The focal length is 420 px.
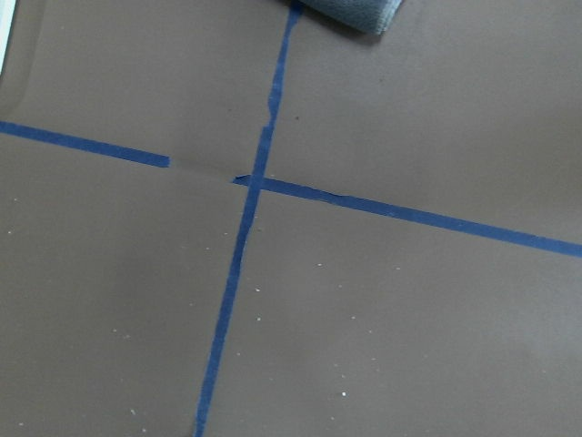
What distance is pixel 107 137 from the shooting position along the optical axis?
1.120 ft

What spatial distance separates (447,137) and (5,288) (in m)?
0.380

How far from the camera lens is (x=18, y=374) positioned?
0.342m

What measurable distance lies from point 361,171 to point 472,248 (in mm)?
109

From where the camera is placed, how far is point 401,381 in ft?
1.115

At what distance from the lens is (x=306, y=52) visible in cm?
34.0

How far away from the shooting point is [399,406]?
340 mm

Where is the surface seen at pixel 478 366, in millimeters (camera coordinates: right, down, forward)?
(151, 121, 339)

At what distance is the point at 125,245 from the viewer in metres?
0.342

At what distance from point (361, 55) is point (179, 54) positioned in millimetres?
147

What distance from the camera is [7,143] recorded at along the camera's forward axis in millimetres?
342

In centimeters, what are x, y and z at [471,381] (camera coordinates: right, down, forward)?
(14.5, 13.3, 33.9)

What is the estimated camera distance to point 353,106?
0.339m

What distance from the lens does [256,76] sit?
34.0 cm

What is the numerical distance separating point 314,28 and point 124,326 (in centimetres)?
28.6

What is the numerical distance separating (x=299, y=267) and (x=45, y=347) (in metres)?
0.217

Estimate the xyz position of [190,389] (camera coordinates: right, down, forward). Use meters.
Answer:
(-0.083, 0.140, 0.342)

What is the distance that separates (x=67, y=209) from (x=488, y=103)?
352 mm
